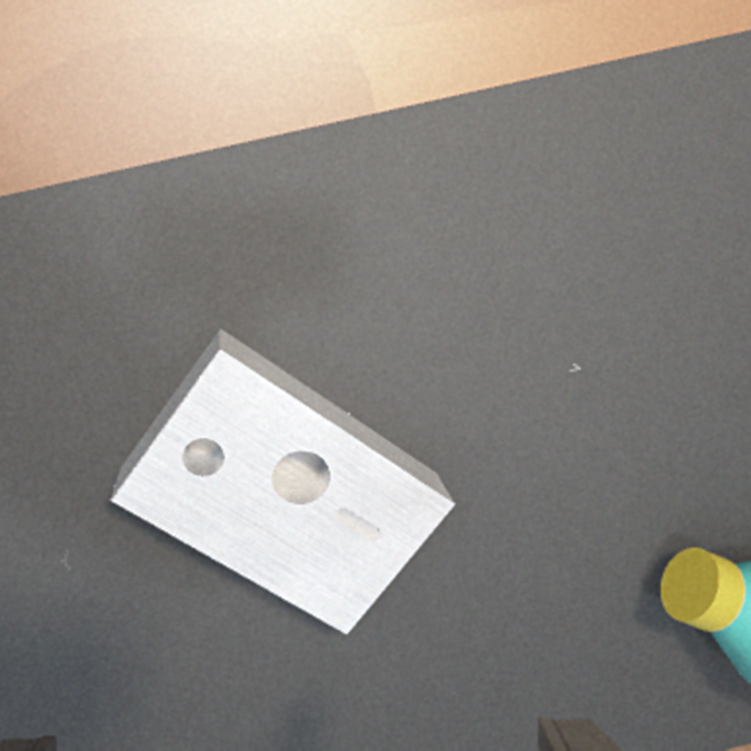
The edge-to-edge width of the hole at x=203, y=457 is 1.5 cm.
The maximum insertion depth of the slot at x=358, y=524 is 0.5 cm.
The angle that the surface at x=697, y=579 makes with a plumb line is 0 deg.
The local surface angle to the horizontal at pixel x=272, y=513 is 0 deg.
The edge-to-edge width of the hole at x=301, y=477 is 2.1 cm.
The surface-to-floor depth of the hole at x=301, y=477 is 2.1 cm.
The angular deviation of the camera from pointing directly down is 21 deg.
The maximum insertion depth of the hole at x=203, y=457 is 2.0 cm.
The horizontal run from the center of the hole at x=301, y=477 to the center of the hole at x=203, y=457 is 3.5 cm.
